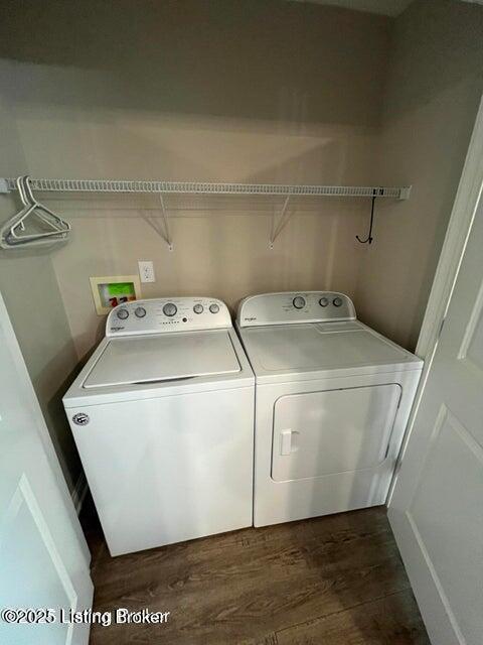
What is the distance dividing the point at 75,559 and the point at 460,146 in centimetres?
220

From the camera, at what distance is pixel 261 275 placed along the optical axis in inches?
68.6

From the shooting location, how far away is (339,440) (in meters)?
1.28

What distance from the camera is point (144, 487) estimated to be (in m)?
1.17

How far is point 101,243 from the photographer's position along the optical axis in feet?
4.90

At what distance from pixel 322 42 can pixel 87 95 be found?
46.3 inches

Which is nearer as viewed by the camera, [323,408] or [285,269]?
[323,408]

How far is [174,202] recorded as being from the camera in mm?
1490

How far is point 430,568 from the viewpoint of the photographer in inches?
41.9

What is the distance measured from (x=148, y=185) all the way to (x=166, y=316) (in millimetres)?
644

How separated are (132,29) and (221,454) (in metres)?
1.92

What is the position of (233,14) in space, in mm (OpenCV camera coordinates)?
(-35, -1425, 1259)

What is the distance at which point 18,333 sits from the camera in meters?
1.09

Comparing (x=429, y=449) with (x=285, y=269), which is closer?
(x=429, y=449)

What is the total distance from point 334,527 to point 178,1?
2.65m

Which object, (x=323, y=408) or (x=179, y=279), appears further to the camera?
(x=179, y=279)

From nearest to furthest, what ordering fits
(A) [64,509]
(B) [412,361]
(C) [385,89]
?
1. (A) [64,509]
2. (B) [412,361]
3. (C) [385,89]

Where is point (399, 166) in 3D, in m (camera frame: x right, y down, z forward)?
(0.83, -0.81, 1.42)

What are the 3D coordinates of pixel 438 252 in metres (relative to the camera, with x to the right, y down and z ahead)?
(0.89, -0.32, 1.23)

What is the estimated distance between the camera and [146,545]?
131cm

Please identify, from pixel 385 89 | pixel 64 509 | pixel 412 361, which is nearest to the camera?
pixel 64 509

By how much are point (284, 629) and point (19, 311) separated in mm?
1687

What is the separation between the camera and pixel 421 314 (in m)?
1.35
